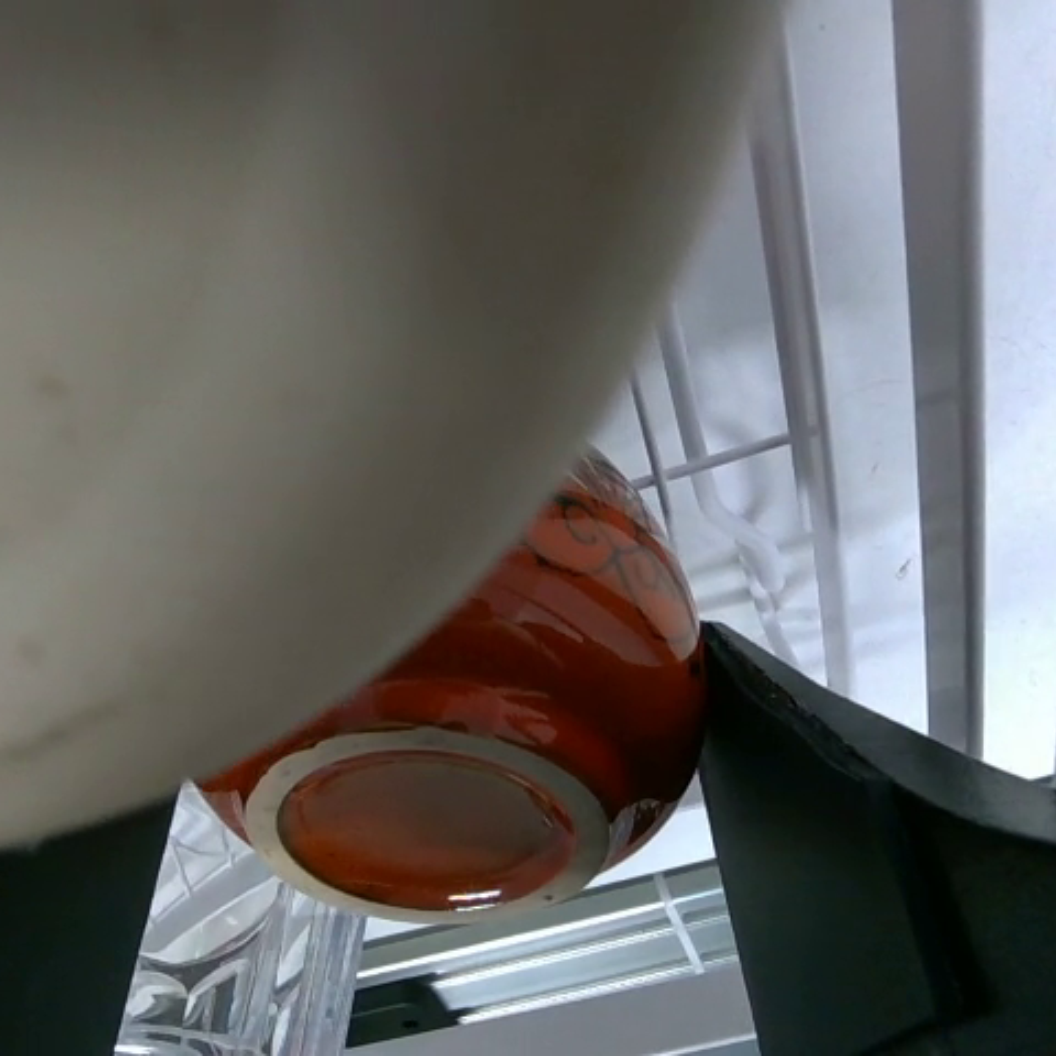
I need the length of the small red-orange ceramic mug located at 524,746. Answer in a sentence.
Taking its longest dimension, the small red-orange ceramic mug located at 524,746 measures about 72 mm.
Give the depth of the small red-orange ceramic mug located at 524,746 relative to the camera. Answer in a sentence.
The camera is separated from the small red-orange ceramic mug located at 524,746 by 110 mm.
